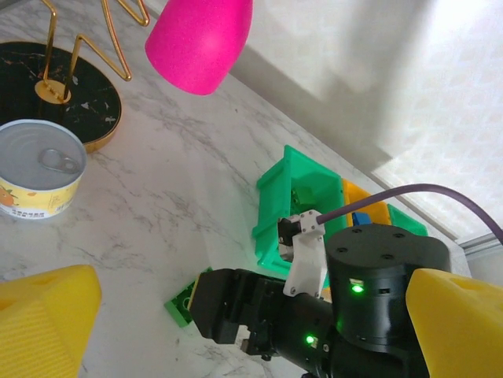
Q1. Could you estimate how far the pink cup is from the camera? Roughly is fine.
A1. 27 cm

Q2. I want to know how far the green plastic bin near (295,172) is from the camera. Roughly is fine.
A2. 50 cm

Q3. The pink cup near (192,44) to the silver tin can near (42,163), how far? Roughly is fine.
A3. 17 cm

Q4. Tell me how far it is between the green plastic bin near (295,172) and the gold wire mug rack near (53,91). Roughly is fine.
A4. 35 cm

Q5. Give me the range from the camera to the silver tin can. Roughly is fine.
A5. 27 cm

